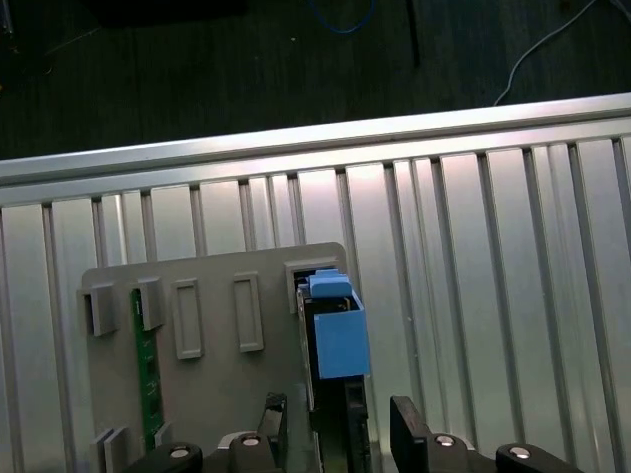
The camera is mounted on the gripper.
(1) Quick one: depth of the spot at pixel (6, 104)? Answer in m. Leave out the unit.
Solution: 1.118
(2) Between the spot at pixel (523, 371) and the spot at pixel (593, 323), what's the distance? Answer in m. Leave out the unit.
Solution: 0.072
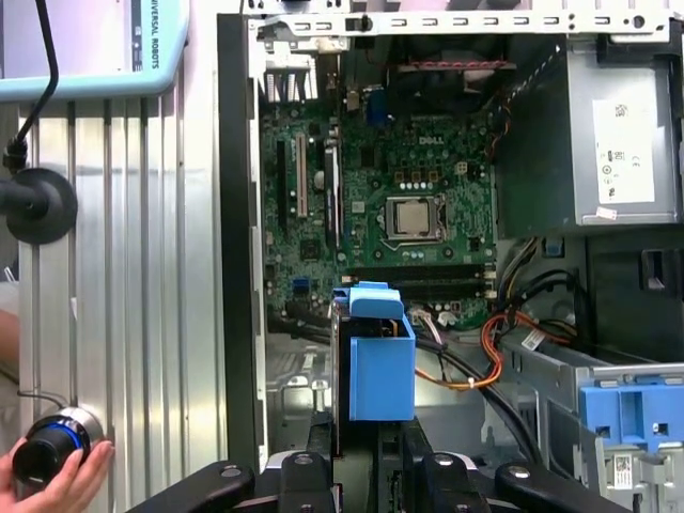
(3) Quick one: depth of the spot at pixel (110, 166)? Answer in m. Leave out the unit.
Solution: 0.459
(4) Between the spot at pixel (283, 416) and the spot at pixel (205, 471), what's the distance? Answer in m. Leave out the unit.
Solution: 0.368
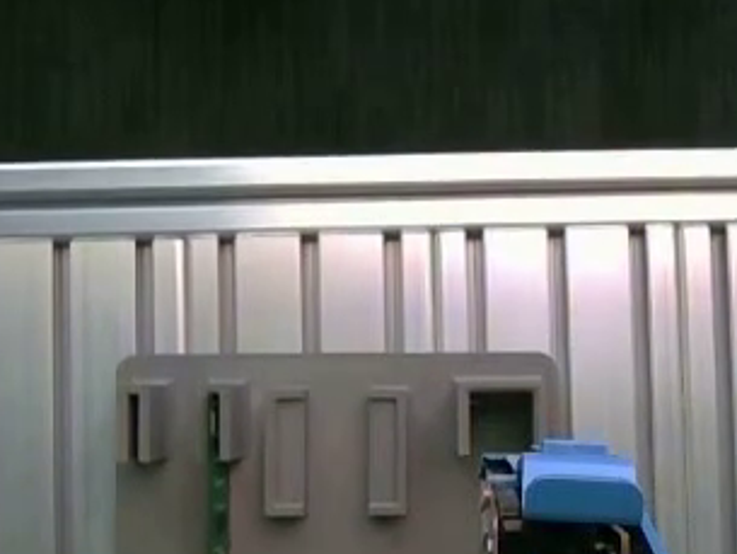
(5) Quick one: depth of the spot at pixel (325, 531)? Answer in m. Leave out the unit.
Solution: 0.439
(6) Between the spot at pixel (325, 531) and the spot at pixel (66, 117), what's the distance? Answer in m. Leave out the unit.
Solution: 1.052
